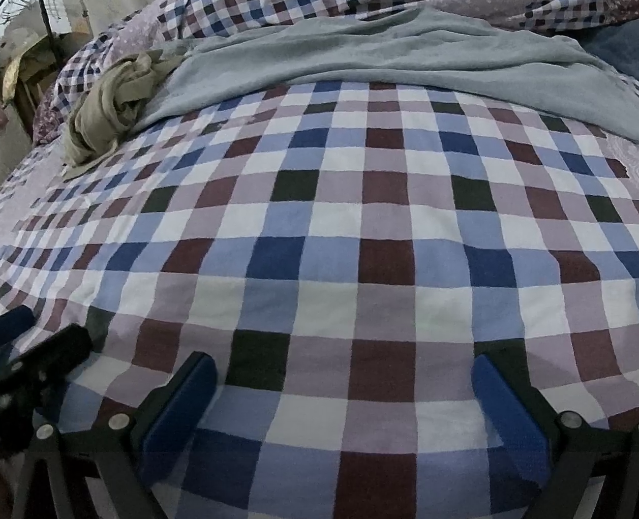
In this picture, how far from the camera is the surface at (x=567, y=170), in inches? 6.3
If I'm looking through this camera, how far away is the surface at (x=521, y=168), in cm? 16.5
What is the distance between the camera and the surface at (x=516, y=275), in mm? 123
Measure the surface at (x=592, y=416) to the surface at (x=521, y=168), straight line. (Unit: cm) 15.3
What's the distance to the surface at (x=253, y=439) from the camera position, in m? 0.096
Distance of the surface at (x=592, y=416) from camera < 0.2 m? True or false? True.
